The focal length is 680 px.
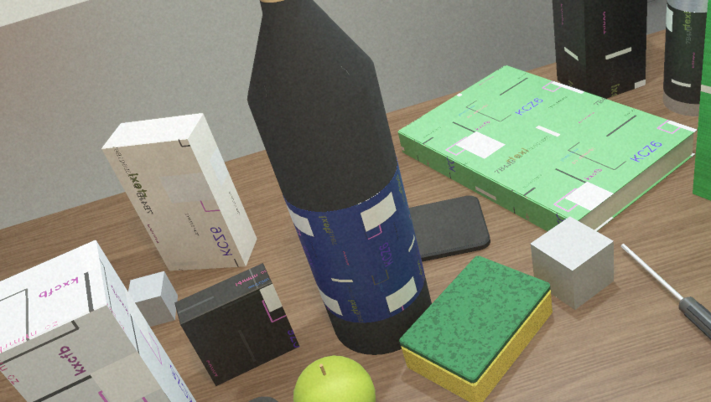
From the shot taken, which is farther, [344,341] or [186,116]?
[186,116]

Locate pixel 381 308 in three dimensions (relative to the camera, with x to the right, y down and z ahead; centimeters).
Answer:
(2.0, 8.3, 52.9)

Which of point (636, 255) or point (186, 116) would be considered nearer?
point (636, 255)

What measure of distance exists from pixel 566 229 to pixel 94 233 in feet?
1.759

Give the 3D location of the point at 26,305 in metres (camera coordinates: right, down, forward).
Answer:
(-0.191, 0.061, 0.398)

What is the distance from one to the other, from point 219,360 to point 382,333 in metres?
0.137

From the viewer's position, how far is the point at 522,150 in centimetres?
68.4

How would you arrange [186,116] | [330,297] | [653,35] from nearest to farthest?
[330,297]
[186,116]
[653,35]

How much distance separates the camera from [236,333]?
0.554m

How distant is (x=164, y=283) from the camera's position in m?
0.651

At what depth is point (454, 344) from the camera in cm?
50.8

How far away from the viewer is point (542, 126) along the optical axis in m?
0.708

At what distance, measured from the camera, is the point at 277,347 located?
0.578 meters

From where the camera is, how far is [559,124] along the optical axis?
70.3 centimetres

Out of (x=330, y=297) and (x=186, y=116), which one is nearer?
(x=330, y=297)

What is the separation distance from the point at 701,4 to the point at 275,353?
50.3cm

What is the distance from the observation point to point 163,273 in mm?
656

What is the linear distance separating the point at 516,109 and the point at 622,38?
133 millimetres

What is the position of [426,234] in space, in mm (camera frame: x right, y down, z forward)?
(67, 32, 651)

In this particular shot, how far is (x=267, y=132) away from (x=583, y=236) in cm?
27.2

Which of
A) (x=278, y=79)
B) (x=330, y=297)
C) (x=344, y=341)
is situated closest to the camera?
(x=278, y=79)

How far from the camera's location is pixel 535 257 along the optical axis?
1.841 ft

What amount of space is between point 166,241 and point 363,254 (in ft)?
0.892
